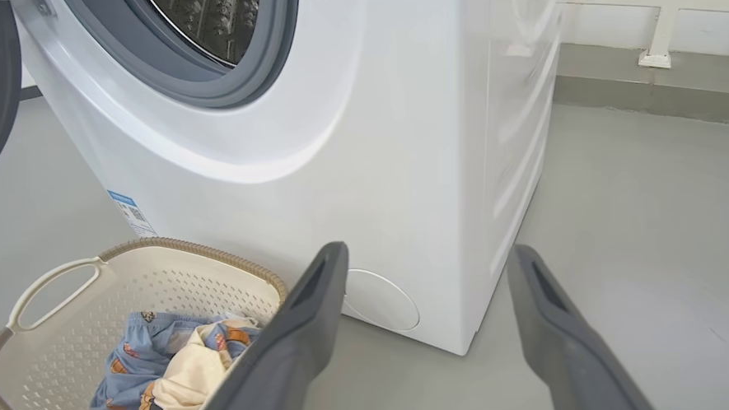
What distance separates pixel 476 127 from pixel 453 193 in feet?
0.173

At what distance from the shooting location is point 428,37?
237mm

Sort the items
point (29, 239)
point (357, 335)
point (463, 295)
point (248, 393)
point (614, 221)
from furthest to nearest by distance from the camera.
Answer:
point (29, 239) → point (614, 221) → point (357, 335) → point (463, 295) → point (248, 393)

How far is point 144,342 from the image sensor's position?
46.1cm

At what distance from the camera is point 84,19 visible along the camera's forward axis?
0.439 meters

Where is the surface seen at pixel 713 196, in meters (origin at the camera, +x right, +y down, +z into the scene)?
(0.576, -0.013, 0.600)

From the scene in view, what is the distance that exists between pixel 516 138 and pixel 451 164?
6.89 inches

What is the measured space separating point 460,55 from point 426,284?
0.230 metres

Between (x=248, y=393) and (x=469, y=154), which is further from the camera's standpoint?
(x=469, y=154)

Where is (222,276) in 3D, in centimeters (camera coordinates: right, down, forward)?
(-16.5, 8.3, 50.3)

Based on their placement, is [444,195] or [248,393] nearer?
[248,393]

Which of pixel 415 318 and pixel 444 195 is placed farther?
pixel 415 318

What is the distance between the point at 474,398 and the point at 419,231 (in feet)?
0.713

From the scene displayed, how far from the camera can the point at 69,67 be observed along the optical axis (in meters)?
0.496

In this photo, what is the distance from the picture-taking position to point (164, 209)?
591mm

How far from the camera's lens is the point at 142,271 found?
0.543m

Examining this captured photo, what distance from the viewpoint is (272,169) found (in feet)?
1.374

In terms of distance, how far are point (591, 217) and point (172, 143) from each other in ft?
1.981

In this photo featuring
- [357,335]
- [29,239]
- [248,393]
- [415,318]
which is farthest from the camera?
[29,239]

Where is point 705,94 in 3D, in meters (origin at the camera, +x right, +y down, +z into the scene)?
(0.701, -0.228, 0.741)

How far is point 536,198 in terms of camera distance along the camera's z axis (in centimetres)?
67.0

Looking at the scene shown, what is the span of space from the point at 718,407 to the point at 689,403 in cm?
2.8

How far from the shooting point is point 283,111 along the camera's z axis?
374 millimetres
